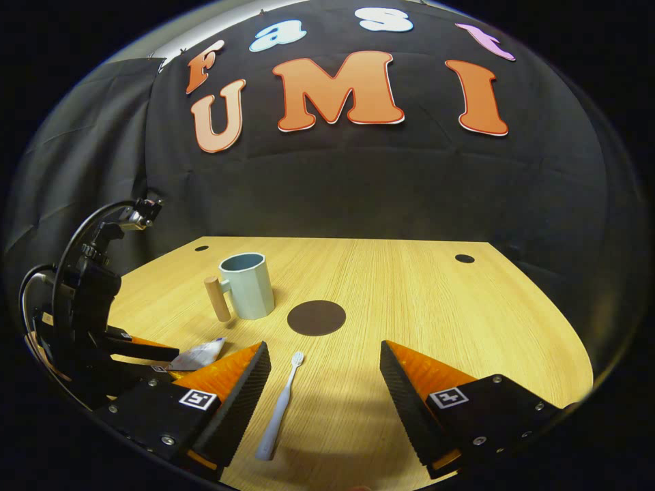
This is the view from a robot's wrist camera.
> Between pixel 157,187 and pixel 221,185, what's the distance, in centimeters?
about 42.5 centimetres
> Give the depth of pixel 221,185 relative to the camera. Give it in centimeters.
about 74.7 centimetres
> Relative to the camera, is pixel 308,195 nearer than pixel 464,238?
no
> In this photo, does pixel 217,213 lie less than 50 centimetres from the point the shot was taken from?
no
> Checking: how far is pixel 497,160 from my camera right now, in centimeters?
about 40.0 centimetres
